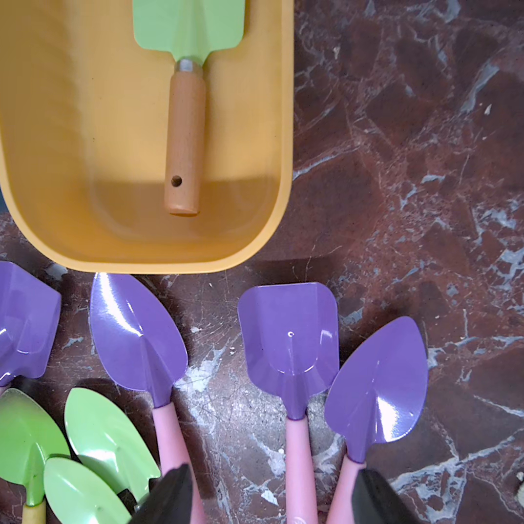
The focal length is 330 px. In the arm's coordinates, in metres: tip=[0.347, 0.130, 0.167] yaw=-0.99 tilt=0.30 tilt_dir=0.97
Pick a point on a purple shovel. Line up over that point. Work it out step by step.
Purple shovel: pixel (289, 322)
Spot straight below the gripper: (296, 330)
Offset right in the picture ≈ -0.005 m
Offset up in the picture ≈ 0.006 m
Picture right, in the arm's axes = (cos(yaw), sin(yaw)) = (cos(-0.99), sin(-0.99)) = (0.549, -0.836)
Picture up, in the arm's axes = (-sin(yaw), cos(yaw)) = (0.836, 0.549)
Move = offset right × picture right + offset up × picture up = -0.005 × (0.549, -0.836) + 0.006 × (0.836, 0.549) = (0.002, 0.007) m
Goal = tip + move = (0.347, 0.130) + (0.002, 0.007) = (0.349, 0.137) m
Distance to move = √(0.002² + 0.007²) = 0.007 m
Lined up before moving (within 0.02 m)? 0.007 < 0.02, so yes
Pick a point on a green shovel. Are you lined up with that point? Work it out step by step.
Green shovel: pixel (25, 438)
Spot straight below the gripper: (296, 330)
Offset right in the picture ≈ -0.237 m
Offset up in the picture ≈ -0.103 m
Picture right, in the arm's axes = (cos(yaw), sin(yaw)) = (cos(-0.99), sin(-0.99)) = (0.549, -0.836)
Picture up, in the arm's axes = (-sin(yaw), cos(yaw)) = (0.836, 0.549)
Move = offset right × picture right + offset up × picture up = -0.237 × (0.549, -0.836) + (-0.103) × (0.836, 0.549) = (-0.216, 0.142) m
Goal = tip + move = (0.347, 0.130) + (-0.216, 0.142) = (0.131, 0.272) m
Distance to move = √((-0.216)² + 0.142²) = 0.258 m
Lined up (within 0.02 m)? 0.258 ≥ 0.02, so no
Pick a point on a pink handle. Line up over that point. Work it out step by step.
Pink handle: pixel (299, 465)
Spot straight below the gripper: (296, 330)
Offset right in the picture ≈ 0.004 m
Offset up in the picture ≈ -0.100 m
Picture right, in the arm's axes = (cos(yaw), sin(yaw)) = (cos(-0.99), sin(-0.99)) = (0.549, -0.836)
Picture up, in the arm's axes = (-sin(yaw), cos(yaw)) = (0.836, 0.549)
Move = offset right × picture right + offset up × picture up = 0.004 × (0.549, -0.836) + (-0.100) × (0.836, 0.549) = (-0.081, -0.058) m
Goal = tip + move = (0.347, 0.130) + (-0.081, -0.058) = (0.266, 0.072) m
Distance to move = √((-0.081)² + (-0.058)²) = 0.100 m
Lined up before moving (within 0.02 m)? 0.100 ≥ 0.02, so no
